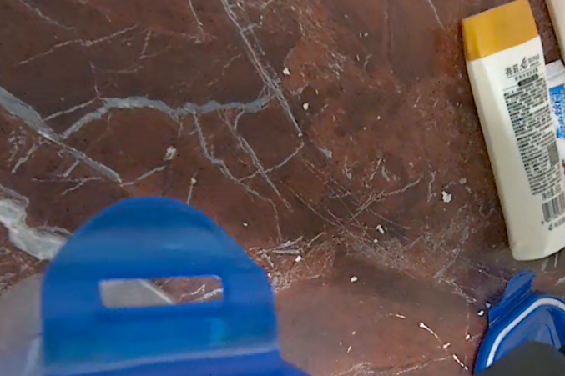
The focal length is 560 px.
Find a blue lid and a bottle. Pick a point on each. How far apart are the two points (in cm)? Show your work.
Blue lid: at (530, 315), depth ~ 31.5 cm
Bottle: at (502, 44), depth ~ 26.2 cm
Difference in the image plane ~ 12.7 cm
Depth difference = 31.5 - 26.2 = 5.3 cm
Total distance = sqrt(difference in the image plane**2 + depth difference**2) = sqrt(12.7**2 + 5.3**2) = 13.8 cm
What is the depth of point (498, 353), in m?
0.308
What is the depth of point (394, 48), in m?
0.260
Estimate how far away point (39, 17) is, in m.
0.189
